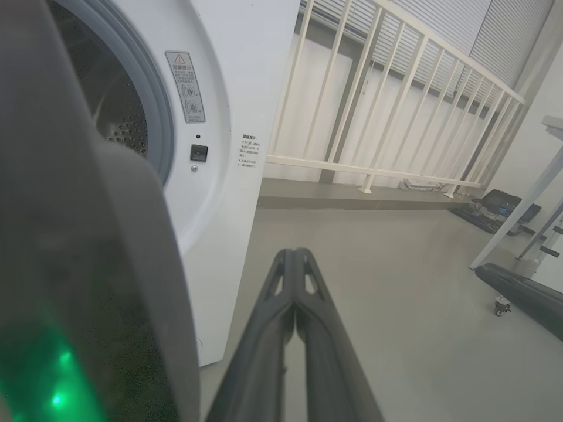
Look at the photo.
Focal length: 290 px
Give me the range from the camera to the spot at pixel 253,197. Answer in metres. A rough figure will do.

Approx. 0.4 m.

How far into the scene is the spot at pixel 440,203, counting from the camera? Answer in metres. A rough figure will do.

Approx. 1.9 m.

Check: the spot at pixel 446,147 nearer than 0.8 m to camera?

No.

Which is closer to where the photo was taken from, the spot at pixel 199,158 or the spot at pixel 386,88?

The spot at pixel 199,158.

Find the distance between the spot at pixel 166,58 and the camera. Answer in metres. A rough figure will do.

Approx. 0.3 m.

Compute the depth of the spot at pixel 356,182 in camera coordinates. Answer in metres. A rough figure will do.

Approx. 1.7 m.

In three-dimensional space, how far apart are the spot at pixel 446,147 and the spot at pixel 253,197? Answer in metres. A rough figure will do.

Approx. 1.7 m.

